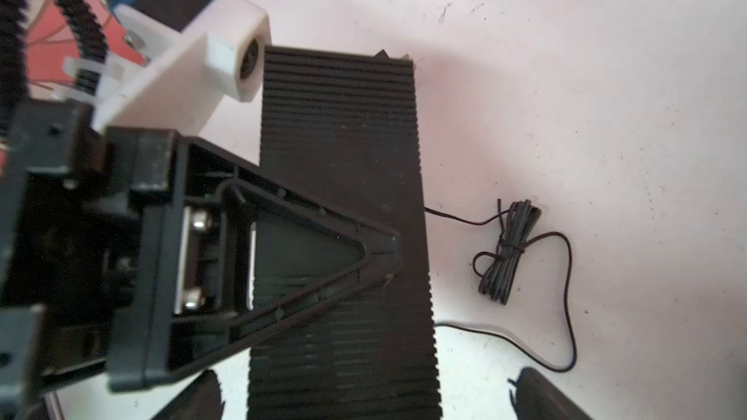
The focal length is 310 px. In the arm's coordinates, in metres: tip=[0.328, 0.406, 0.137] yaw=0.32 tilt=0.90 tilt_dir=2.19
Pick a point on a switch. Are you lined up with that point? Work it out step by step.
Switch: at (341, 182)
Spot straight below the gripper: (372, 381)
Error right in the image ≈ -0.008 m
Error up in the image ≈ 0.065 m
Image right, in the arm's axes = (cos(yaw), sin(yaw)) = (cos(0.32), sin(0.32)) = (0.949, 0.315)
Image up, in the arm's axes = (-sin(yaw), cos(yaw)) = (-0.315, 0.949)
Move = error right × image right + error up × image up = -0.008 × (0.949, 0.315) + 0.065 × (-0.315, 0.949) = (-0.028, 0.059) m
New position = tip + move = (0.328, 0.406) + (-0.028, 0.059) = (0.300, 0.465) m
Length of the move = √((-0.028)² + 0.059²) = 0.065 m
Lined up (within 0.02 m)? 0.065 ≥ 0.02, so no
